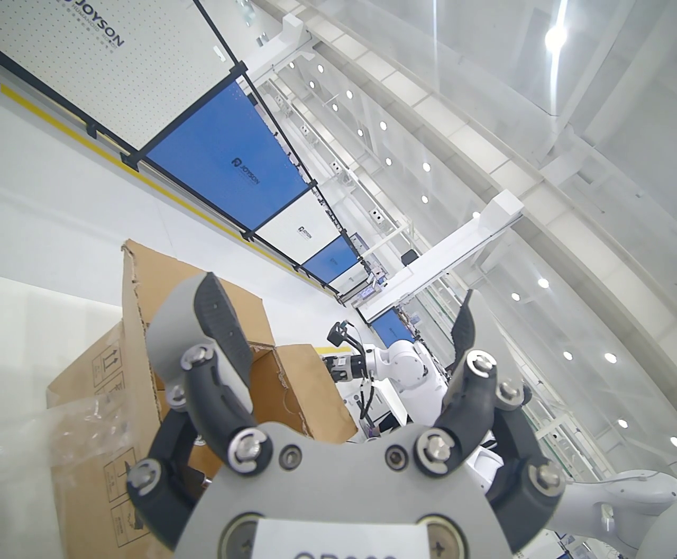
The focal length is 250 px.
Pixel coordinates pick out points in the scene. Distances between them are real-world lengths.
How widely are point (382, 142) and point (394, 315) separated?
20.897 ft

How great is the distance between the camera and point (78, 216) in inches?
45.46

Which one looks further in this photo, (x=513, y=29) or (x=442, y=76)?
(x=442, y=76)

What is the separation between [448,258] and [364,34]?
308.62 inches

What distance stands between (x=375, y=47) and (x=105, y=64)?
9258 millimetres

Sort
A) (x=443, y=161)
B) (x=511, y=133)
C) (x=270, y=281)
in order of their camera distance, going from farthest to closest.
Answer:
(x=443, y=161) > (x=511, y=133) > (x=270, y=281)

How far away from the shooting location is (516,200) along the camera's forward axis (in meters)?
5.864

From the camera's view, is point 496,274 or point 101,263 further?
point 496,274

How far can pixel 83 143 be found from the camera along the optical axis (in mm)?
1454

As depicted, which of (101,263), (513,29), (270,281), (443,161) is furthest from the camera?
(443,161)

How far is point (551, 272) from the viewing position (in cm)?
673.7

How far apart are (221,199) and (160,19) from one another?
138.5 centimetres

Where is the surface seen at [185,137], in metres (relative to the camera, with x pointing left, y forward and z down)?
(1.236, 1.882, -1.099)

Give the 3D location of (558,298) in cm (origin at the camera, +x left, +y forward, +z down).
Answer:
(-610.2, 699.8, 53.9)

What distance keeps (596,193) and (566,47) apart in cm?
307.6

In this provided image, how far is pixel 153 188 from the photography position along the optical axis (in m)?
1.906

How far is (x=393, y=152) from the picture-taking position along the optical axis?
8.914 m

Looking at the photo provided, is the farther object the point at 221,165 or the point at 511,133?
the point at 511,133

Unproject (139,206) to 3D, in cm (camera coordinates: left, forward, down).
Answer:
(137.3, 162.1, -48.6)

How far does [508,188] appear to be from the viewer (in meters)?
6.160

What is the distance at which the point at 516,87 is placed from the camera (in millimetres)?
5653

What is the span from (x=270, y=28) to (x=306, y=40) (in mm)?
1269

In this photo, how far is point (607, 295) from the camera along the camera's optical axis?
5319 mm
